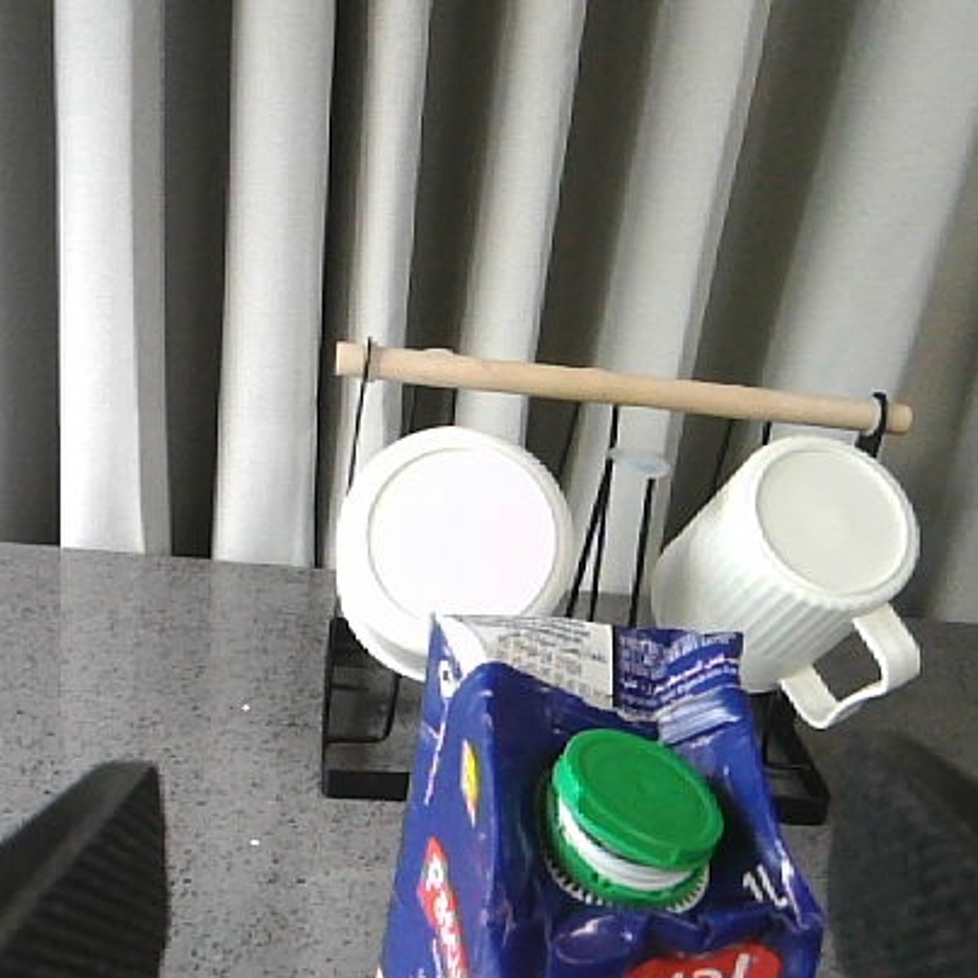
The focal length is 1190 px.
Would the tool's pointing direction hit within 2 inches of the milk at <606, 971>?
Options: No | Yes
No
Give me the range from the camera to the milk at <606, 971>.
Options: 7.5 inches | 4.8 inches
7.5 inches
